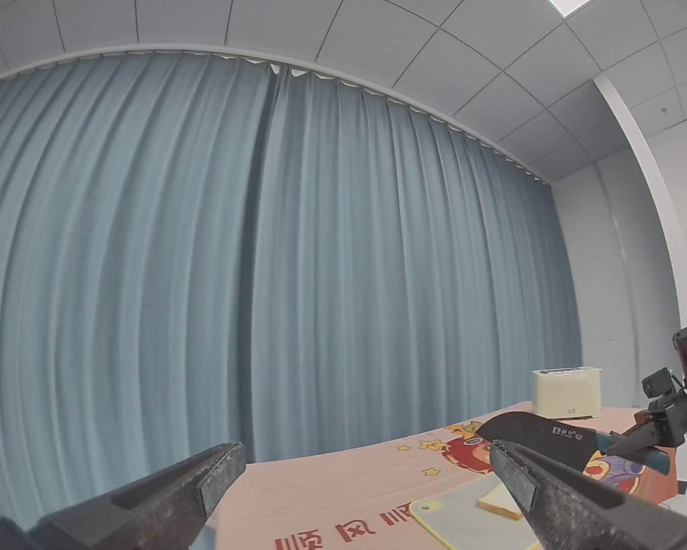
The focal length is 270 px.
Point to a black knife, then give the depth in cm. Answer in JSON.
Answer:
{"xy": [540, 431], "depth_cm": 25.2}

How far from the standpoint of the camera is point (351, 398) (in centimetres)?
114.9

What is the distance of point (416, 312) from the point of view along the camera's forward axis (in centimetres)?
142.3

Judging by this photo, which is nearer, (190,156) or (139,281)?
(139,281)

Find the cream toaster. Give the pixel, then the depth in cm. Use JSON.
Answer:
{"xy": [568, 393], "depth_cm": 60.3}

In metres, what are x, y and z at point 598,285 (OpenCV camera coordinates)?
(2.706, 0.001, 2.102)

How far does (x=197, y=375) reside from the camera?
92.2 centimetres

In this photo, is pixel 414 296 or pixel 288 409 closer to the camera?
pixel 288 409

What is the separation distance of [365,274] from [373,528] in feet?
3.79

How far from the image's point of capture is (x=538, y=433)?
0.25 meters

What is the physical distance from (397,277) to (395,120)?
1236mm

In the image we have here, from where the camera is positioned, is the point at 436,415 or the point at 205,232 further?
the point at 436,415

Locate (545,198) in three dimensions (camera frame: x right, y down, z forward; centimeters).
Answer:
(229.8, -96.6, 256.0)

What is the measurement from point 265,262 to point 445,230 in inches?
45.98

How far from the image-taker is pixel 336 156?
4.951ft

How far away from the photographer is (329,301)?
1263 mm

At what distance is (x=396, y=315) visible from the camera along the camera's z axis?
1.36 metres

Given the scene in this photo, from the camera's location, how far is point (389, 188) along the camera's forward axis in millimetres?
1593

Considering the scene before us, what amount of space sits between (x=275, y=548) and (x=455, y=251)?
1739mm
